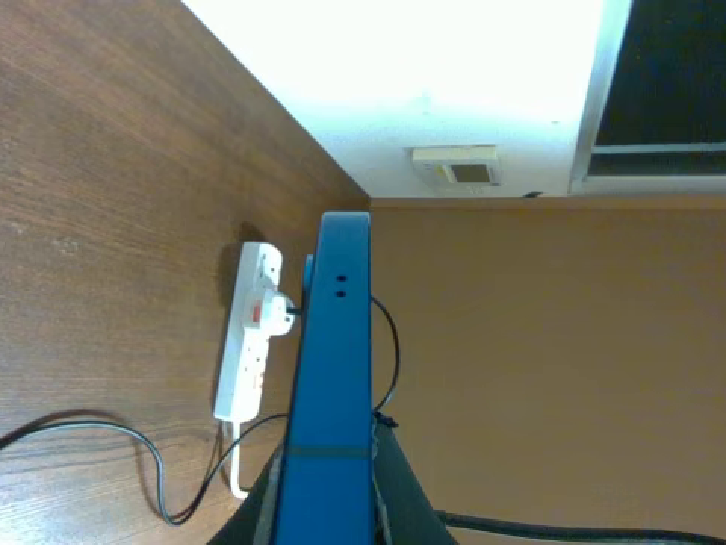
Measured in 3D, the distance from the point at (77,277) to the point at (669,212) is 0.826 m.
Measured in 3D, the distance from the point at (27,53) to the point at (575,364) is 0.774 m.
Measured in 3D, the distance from the point at (282,200) to the point at (330,21) is 0.253 m.
In this photo, of the point at (27,53) and the point at (330,21), the more distant one is the point at (330,21).
From the lens, the point at (669,212) is about 0.788 m away.
The point at (77,277) appears at a camera distance of 0.371 m.
Between the point at (210,330) and the point at (575,364), the object deeper in the scene is the point at (575,364).
Relative to the camera, the point at (282,200) sits at a depth of 0.662 m.
